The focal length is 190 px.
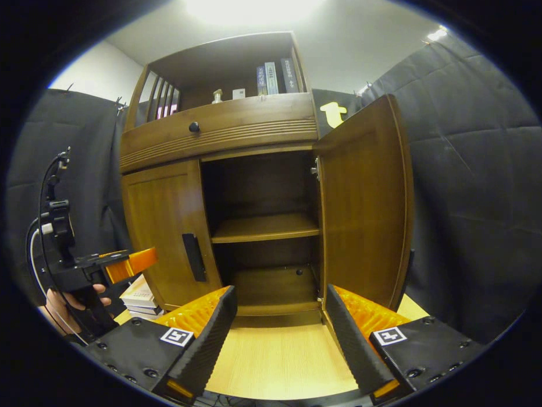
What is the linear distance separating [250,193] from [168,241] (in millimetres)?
413

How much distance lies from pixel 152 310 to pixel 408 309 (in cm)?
91.4

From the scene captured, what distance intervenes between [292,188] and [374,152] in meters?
0.604

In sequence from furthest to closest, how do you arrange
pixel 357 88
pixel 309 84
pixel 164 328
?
pixel 357 88 → pixel 309 84 → pixel 164 328

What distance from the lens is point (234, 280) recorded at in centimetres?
69.0

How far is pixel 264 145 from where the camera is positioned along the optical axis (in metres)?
0.407

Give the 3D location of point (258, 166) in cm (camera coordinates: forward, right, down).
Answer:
(75.5, -5.2, -17.1)

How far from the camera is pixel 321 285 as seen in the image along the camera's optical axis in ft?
1.477

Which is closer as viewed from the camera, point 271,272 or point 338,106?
point 271,272

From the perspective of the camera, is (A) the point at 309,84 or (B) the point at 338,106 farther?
(B) the point at 338,106

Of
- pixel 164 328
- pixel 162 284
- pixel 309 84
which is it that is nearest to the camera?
pixel 164 328

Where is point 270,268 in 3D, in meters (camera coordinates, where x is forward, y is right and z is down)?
(0.789, -0.006, 0.329)

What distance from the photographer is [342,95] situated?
3.725ft

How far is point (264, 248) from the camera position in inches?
31.84

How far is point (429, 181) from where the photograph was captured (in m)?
0.657

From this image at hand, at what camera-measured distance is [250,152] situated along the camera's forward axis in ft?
1.360

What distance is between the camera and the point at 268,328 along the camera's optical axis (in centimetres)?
48.4

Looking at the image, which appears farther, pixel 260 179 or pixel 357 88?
pixel 357 88

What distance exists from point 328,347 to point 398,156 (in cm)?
55.2

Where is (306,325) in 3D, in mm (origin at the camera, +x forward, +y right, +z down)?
(479, 110, 449)

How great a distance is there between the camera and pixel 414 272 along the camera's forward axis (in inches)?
28.87

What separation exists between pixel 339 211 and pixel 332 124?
1.060 meters

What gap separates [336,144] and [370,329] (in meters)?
0.293
